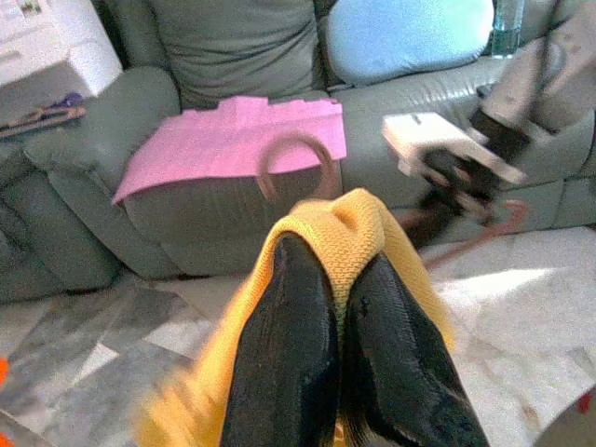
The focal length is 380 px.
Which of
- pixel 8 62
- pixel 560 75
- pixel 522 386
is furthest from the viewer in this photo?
pixel 8 62

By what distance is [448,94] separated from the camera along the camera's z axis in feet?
3.090

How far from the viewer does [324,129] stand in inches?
36.58

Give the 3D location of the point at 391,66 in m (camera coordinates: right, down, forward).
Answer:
(0.268, -0.458, 1.088)

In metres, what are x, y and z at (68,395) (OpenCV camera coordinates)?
(-0.632, 0.471, 1.017)

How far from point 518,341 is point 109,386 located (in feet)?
3.492

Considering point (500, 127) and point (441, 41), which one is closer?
point (500, 127)

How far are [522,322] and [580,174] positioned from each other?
416 mm

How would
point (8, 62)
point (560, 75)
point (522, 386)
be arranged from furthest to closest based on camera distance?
1. point (8, 62)
2. point (522, 386)
3. point (560, 75)

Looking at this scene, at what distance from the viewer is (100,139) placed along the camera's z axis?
95.5cm

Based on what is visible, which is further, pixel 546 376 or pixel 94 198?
pixel 94 198

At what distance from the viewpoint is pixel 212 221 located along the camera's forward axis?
3.290 feet

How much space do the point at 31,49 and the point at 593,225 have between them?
1.643 meters

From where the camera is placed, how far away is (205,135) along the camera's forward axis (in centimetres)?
103.6

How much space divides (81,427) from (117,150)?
0.714 meters

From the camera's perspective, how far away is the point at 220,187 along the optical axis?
2.982ft

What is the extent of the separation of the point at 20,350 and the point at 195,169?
0.868m

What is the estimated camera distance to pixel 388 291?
66 mm

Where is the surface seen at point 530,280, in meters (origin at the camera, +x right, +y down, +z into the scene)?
(0.625, 0.156, 1.006)

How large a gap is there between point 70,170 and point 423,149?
0.960 metres

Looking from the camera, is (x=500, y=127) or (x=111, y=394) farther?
(x=111, y=394)

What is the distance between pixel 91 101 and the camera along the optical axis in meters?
1.060

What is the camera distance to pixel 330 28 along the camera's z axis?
1.146 metres
